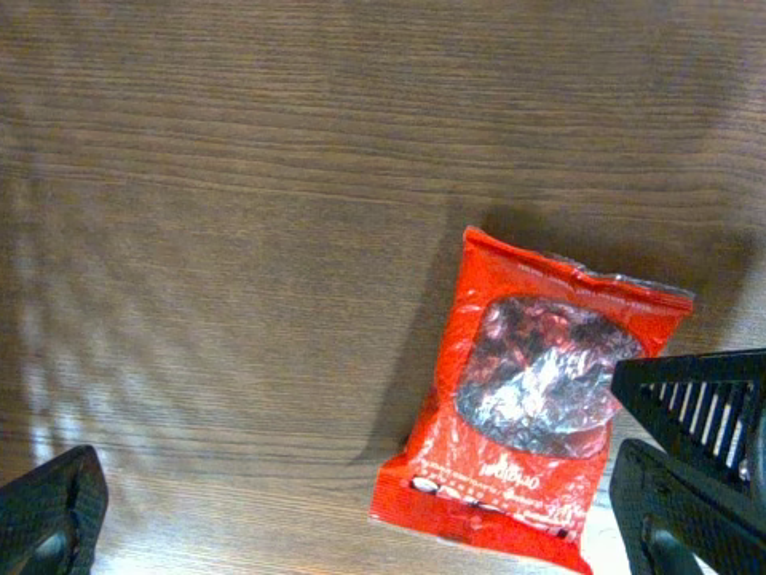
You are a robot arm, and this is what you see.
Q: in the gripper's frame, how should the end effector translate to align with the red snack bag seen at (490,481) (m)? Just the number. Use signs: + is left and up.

-0.066, -0.132

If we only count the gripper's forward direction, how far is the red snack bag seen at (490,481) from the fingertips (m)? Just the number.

0.122

